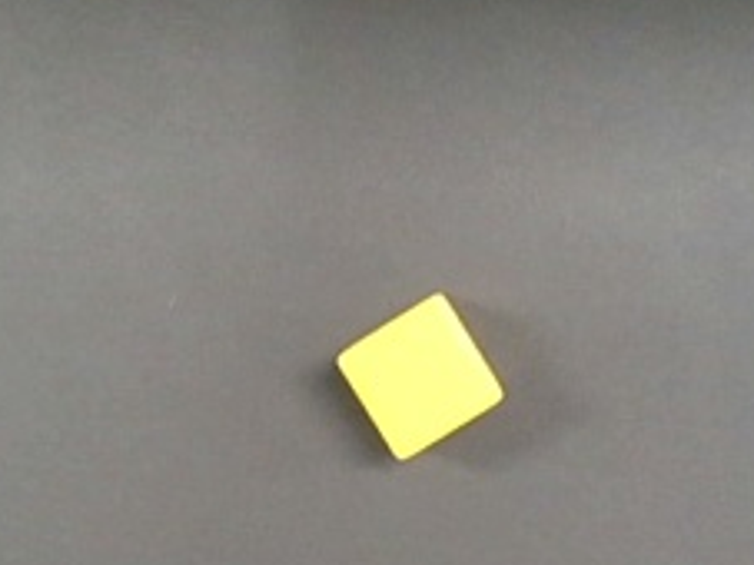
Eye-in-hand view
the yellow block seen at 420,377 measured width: 4.9 centimeters.
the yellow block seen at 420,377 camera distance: 51.5 centimeters.
